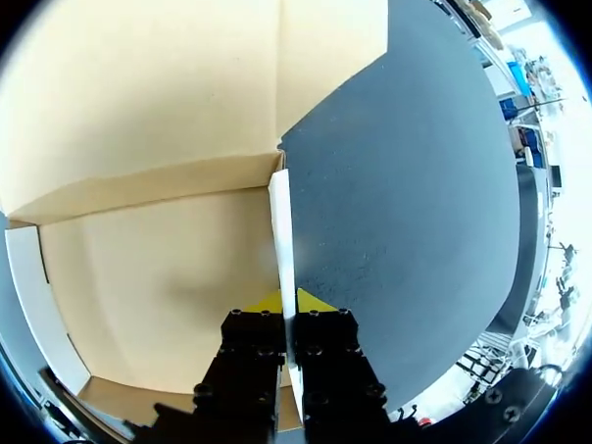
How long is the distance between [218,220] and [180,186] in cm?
2.6

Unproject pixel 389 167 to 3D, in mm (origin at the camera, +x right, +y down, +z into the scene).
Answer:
(64, -37, 128)

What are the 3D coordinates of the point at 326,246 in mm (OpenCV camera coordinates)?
(18, 14, 118)

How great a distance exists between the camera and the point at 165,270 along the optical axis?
3.63 inches

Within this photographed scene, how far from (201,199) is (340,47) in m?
0.14

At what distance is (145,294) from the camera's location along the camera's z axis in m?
0.09

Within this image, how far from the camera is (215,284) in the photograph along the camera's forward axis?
100 mm

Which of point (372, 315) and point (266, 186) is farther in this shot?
point (372, 315)

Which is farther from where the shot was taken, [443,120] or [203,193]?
[443,120]

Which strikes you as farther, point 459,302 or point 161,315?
point 459,302

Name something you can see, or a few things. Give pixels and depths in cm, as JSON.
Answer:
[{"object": "box floor", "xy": [158, 283], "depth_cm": 9.1}]

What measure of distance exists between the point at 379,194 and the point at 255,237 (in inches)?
3.25

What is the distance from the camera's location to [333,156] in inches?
4.61

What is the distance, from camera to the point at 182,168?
86mm

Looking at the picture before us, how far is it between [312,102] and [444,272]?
17.8 centimetres

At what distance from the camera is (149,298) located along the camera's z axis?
0.09 metres

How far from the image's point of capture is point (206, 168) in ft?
0.30

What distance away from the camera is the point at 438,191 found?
14.2 cm
